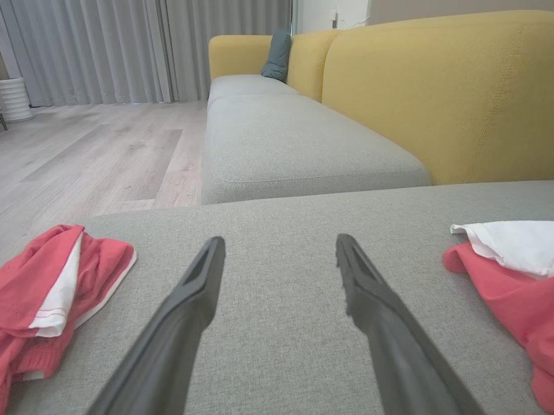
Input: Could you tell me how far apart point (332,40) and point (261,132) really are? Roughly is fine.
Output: approximately 1.01m
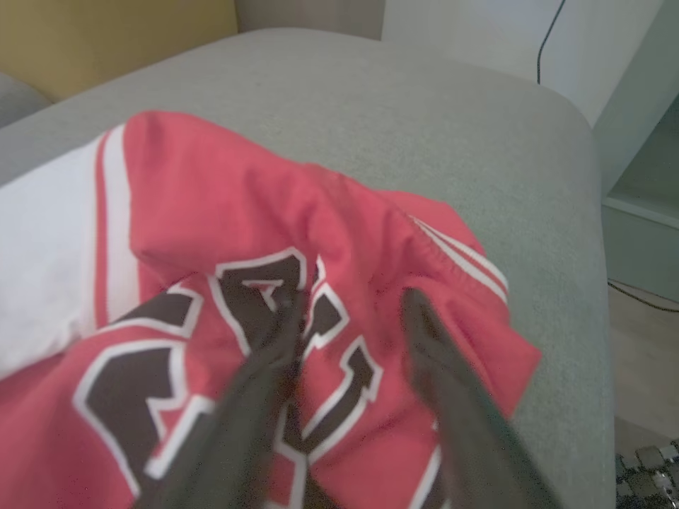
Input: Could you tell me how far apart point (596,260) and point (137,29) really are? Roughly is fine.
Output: approximately 0.59m
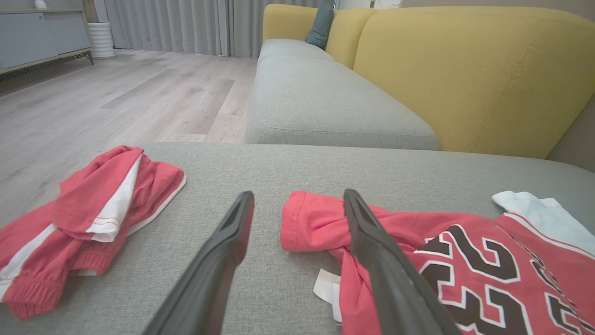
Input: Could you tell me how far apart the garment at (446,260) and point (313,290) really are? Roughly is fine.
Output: approximately 0.11m
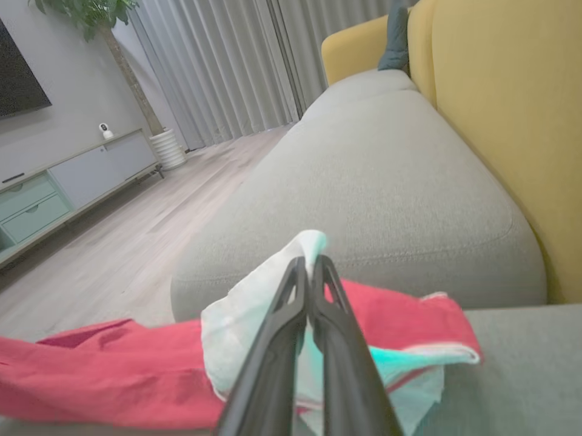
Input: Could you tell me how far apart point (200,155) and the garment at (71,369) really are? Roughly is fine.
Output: approximately 3.56m
